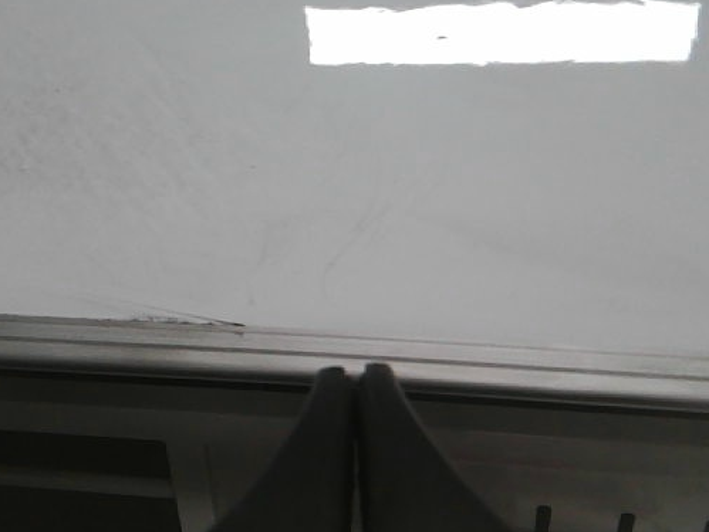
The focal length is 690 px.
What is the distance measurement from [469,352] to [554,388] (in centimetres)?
3.3

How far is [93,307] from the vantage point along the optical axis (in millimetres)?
294

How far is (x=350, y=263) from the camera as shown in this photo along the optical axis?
283 mm

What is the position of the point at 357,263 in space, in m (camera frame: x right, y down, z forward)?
(0.001, -0.001, 0.283)

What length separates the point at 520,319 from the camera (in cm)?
27.0

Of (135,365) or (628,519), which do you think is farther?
(628,519)

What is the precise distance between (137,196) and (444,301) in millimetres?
139

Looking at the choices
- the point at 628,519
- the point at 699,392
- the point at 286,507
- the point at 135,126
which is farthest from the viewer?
the point at 628,519

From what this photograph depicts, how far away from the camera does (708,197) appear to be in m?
0.27

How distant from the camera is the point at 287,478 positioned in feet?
0.26

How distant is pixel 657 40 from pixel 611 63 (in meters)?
0.02

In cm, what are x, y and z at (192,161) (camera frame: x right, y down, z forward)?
(-7.0, -4.6, 30.0)

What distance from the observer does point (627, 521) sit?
34.7 cm

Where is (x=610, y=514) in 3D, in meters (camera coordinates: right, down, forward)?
(0.123, 0.119, 0.345)

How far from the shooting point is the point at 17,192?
30.8 cm

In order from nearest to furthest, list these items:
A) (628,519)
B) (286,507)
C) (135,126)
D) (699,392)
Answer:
(286,507) < (699,392) < (135,126) < (628,519)

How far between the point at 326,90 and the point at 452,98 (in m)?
0.05

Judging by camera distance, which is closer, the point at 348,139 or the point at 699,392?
the point at 699,392

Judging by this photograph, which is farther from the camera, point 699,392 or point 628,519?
point 628,519

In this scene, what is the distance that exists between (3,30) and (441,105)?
209 mm

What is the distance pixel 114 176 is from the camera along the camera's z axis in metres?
0.30

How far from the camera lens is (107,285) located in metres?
0.29

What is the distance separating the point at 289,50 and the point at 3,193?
0.14 m
